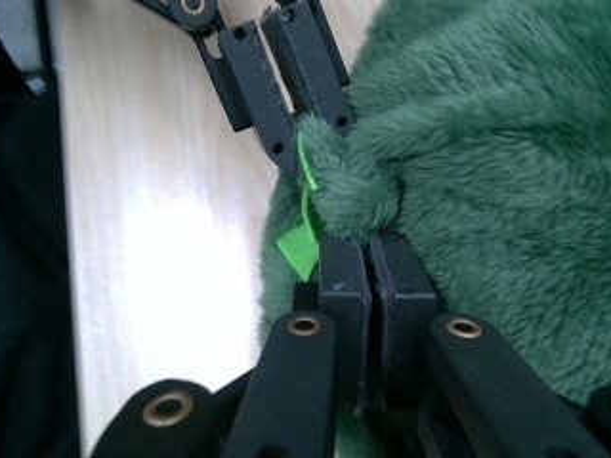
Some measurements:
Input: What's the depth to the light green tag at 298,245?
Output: The light green tag at 298,245 sits about 9.6 centimeters away.
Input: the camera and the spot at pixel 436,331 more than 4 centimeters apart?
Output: yes
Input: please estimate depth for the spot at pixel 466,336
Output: That's 6.4 centimeters.
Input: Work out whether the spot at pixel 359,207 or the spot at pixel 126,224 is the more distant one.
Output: That would be the spot at pixel 126,224.
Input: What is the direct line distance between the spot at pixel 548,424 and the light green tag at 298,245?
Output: 6.0 centimeters
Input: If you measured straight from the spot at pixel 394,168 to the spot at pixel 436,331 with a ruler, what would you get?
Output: Looks like 4.1 centimeters.
